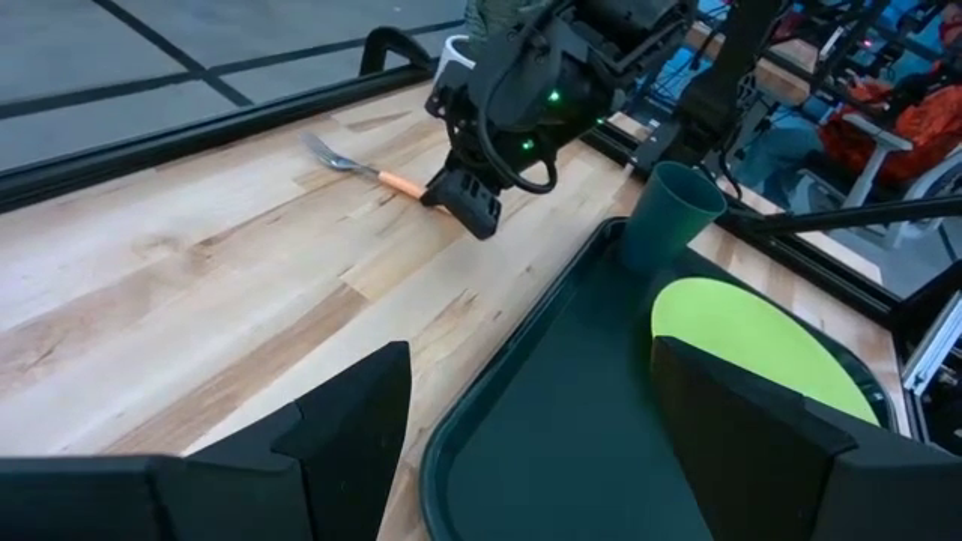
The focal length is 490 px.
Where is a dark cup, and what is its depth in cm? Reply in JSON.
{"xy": [680, 205], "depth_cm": 46.9}
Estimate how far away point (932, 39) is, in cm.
199.0
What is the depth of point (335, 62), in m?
2.459
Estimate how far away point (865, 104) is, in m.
1.728
